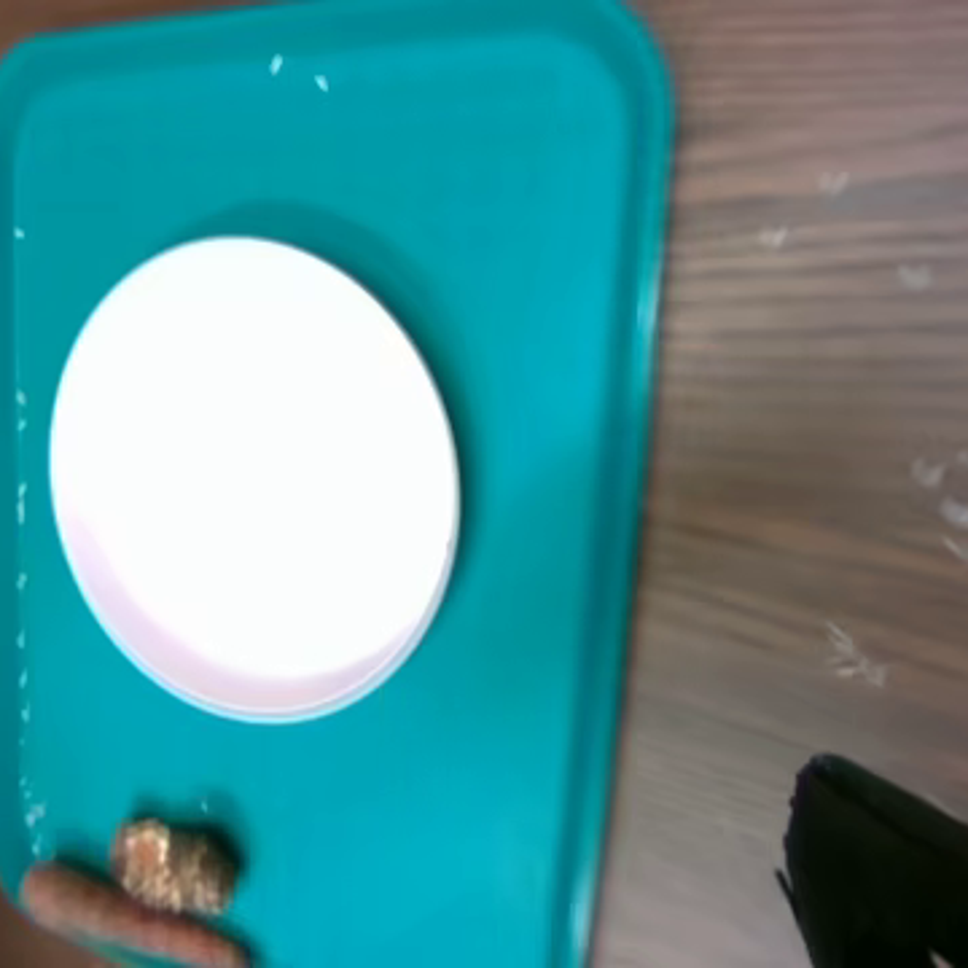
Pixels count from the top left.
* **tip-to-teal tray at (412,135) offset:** 1.3 cm right, 5.4 cm up, 26.3 cm forward.
